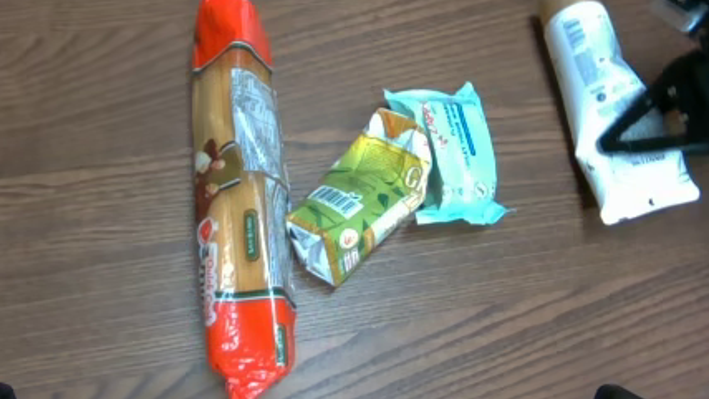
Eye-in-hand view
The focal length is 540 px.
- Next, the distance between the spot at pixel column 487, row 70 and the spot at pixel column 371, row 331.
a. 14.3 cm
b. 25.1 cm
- b.
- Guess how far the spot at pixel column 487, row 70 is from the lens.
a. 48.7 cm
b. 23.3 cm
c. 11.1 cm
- a.
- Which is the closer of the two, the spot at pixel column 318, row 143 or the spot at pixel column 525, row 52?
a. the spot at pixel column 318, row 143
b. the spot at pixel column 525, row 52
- a.
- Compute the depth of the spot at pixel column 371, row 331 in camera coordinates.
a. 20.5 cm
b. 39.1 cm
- b.
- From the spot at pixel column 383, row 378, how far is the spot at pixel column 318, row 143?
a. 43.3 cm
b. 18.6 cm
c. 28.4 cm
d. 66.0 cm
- b.
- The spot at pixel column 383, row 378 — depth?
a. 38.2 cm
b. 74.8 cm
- a.
